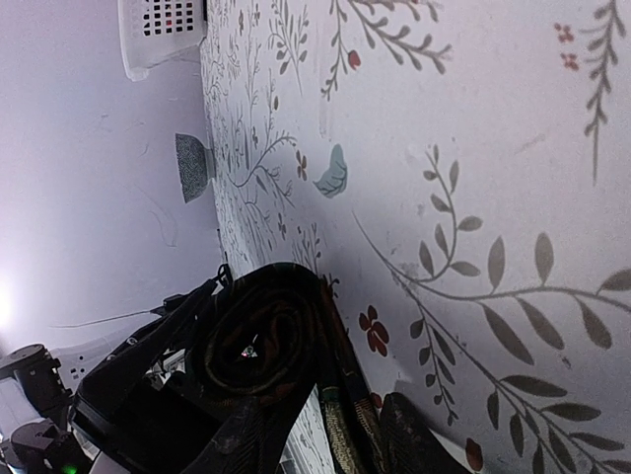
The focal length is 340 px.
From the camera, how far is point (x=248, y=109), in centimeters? 20.2 cm
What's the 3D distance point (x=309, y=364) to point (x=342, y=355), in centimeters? 1.6 cm
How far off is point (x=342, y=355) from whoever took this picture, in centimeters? 12.1 cm
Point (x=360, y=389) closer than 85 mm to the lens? no
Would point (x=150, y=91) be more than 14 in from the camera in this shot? yes
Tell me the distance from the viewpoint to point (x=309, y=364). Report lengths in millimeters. 128 mm
